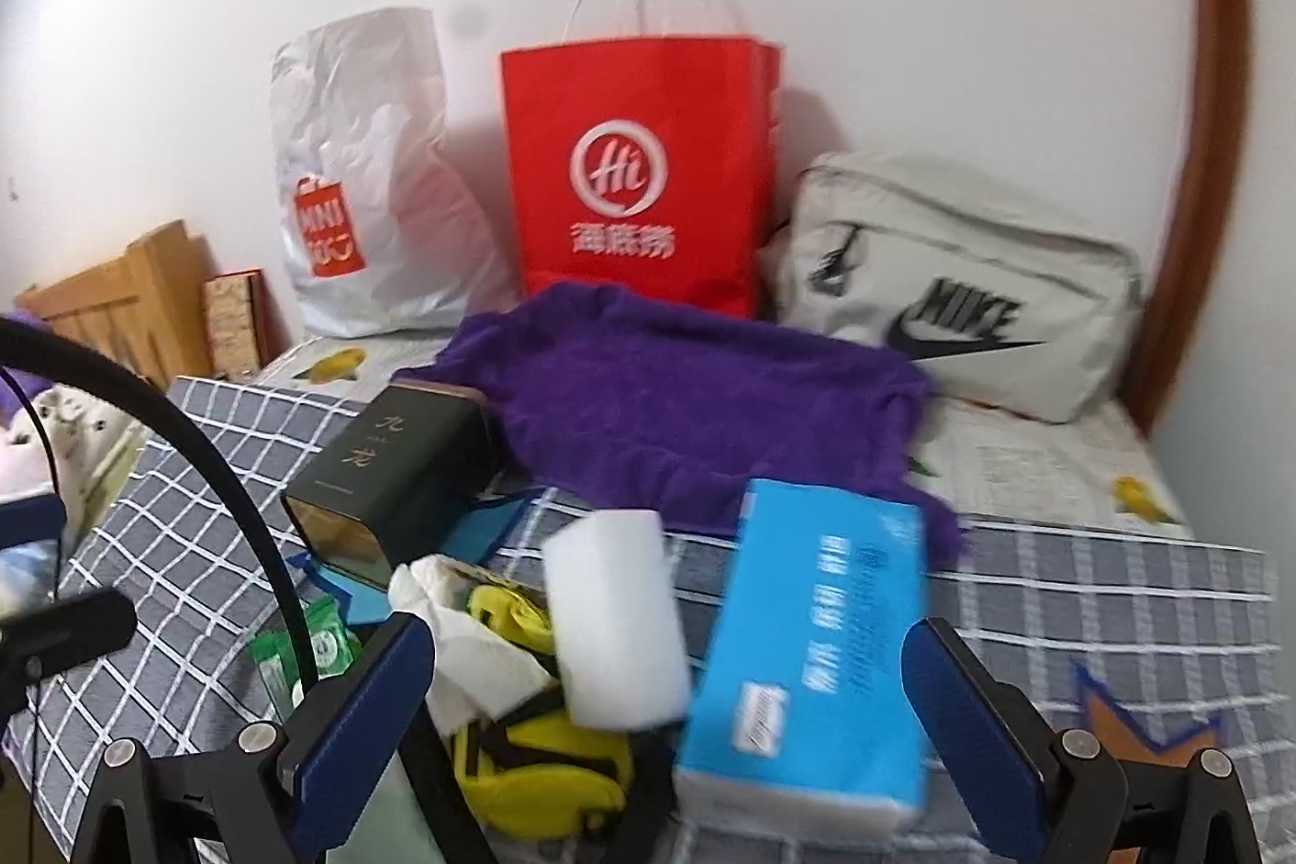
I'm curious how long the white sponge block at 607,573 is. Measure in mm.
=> 83 mm.
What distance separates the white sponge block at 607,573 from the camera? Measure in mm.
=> 207 mm.
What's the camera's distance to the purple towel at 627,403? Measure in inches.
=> 16.7 in.
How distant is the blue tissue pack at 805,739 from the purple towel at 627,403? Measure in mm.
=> 297 mm.
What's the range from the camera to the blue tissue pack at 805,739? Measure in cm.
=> 17.2 cm.
